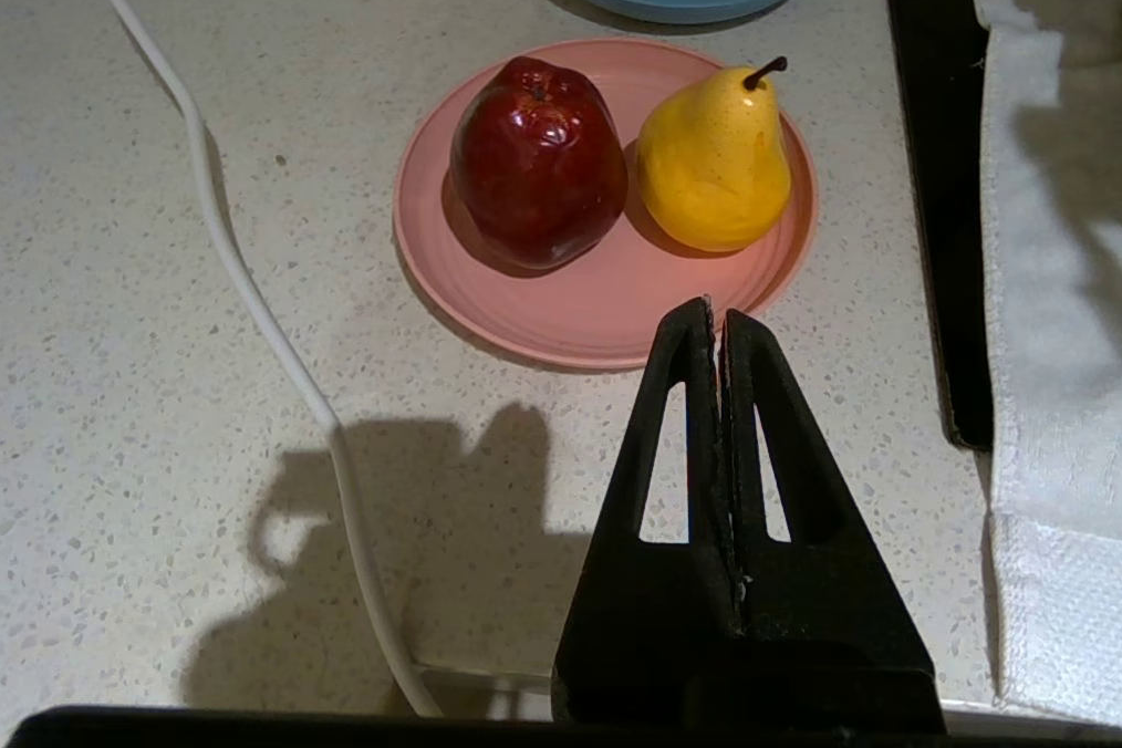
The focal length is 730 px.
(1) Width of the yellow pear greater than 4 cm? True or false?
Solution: True.
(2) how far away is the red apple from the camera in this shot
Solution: 27.5 cm.
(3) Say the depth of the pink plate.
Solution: 32.6 cm.
